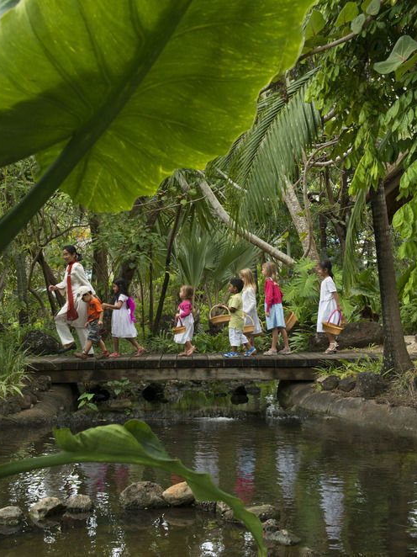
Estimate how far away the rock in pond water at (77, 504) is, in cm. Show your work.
Opposite edges: (65, 503), (93, 503)
Actual size ≈ 21.4 cm
Size in pixels = 93 - 65 = 28 px
Focal length ≈ 740 px
Distance from the camera = focal length * actual size / size in pixels = 740 * 21.4 / 28 = 565.6 cm
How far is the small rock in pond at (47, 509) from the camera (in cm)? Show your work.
Opposite edges: (29, 513), (63, 501)
Actual size ≈ 26.7 cm
Size in pixels = sqrt((63 - 29)^2 + (513 - 501)^2) = 36 px
Distance from the camera = focal length * actual size / size in pixels = 740 * 26.7 / 36 = 548.8 cm
